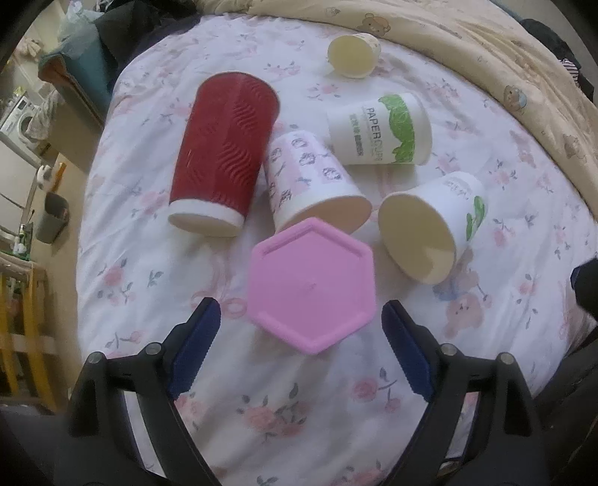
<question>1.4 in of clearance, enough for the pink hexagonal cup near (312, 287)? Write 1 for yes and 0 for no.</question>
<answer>0</answer>
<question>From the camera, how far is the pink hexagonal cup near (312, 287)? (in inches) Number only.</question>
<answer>3.3</answer>
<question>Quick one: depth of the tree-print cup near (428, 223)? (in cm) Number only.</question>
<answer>12.4</answer>
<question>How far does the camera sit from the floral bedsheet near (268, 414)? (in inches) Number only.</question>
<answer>5.2</answer>
